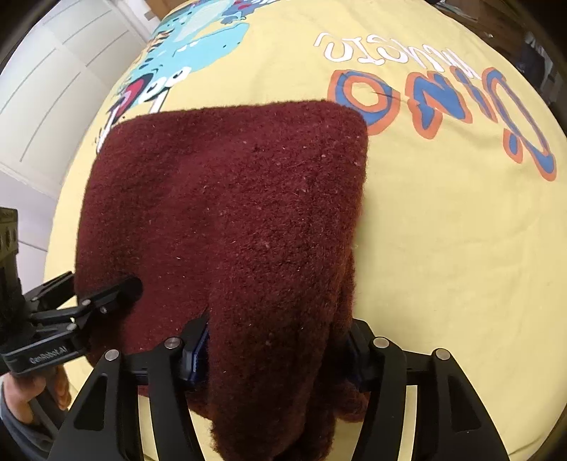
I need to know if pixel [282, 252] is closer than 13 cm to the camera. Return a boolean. True
